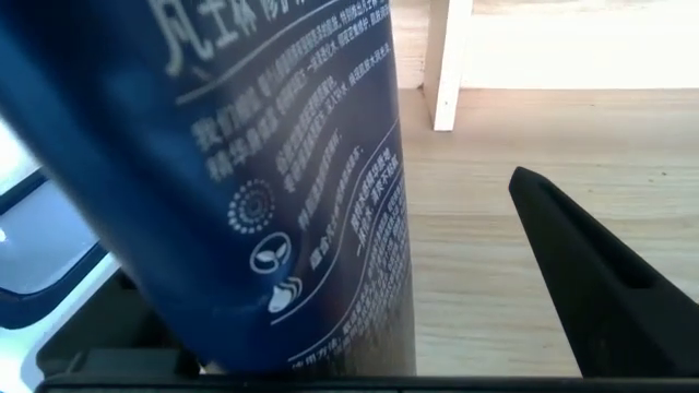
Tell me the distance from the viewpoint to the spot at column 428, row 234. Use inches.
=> Looks like 9.3 inches.
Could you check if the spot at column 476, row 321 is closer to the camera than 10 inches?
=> yes
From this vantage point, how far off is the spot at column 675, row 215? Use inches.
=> Depth: 9.3 inches.
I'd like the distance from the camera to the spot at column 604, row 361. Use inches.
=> Its depth is about 3.1 inches.
